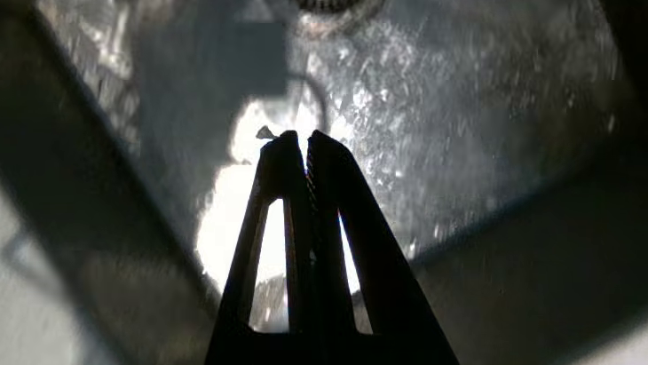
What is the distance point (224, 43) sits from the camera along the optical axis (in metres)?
0.515

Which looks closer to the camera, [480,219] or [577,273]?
[577,273]

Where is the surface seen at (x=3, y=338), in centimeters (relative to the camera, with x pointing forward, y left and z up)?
(29.1, 17.1, -8.4)

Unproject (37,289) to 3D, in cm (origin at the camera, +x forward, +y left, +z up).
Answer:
(29.0, 15.1, -5.6)

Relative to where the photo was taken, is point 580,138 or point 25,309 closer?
point 25,309

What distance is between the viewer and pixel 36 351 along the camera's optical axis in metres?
0.294

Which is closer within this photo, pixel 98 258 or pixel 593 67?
pixel 98 258

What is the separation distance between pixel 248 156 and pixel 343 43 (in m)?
0.135

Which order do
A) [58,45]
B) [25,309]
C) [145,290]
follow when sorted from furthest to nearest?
[58,45]
[145,290]
[25,309]

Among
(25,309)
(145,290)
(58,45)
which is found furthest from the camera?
(58,45)

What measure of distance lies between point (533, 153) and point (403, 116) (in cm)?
11.8

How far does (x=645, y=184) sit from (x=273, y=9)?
32.9 cm

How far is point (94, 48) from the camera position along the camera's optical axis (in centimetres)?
49.3

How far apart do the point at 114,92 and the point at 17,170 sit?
0.194 metres

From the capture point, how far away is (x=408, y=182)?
531mm

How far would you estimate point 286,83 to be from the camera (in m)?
0.526

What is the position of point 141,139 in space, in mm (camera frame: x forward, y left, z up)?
(508, 165, 39)

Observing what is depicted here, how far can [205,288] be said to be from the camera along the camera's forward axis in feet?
1.635

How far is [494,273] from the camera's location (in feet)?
1.491

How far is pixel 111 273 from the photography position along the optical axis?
358 mm

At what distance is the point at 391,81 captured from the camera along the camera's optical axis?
0.538 m

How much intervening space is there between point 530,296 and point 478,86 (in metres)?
0.214

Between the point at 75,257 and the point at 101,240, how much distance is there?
2.02 inches
